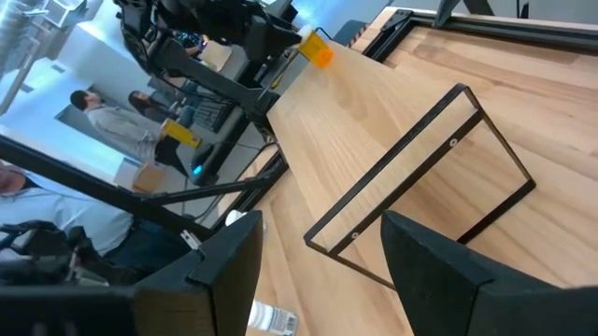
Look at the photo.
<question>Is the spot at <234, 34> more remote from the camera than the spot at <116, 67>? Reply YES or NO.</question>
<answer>NO.</answer>
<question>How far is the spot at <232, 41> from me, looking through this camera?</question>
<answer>The camera depth at the spot at <232, 41> is 0.473 m.</answer>
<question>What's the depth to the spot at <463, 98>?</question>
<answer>The spot at <463, 98> has a depth from the camera of 0.256 m.</answer>
